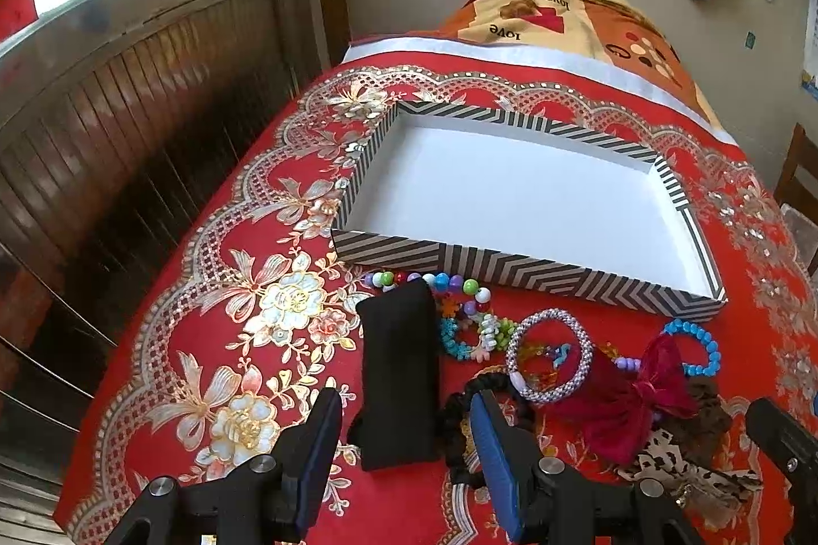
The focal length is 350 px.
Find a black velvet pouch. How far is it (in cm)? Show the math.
Position in the image: (395, 427)
Opposite edges: (392, 289), (394, 465)
Apparent span = sqrt((394 - 392)**2 + (465 - 289)**2) = 176 px
Physical span ~ 10.0 cm
Depth = focal length * physical span / apparent span = 350 * 10.0 / 176 = 19.9 cm
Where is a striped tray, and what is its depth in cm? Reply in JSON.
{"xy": [363, 248], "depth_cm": 24.7}
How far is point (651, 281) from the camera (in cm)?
25.2
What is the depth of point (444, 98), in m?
0.40
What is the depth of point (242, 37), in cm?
41.0
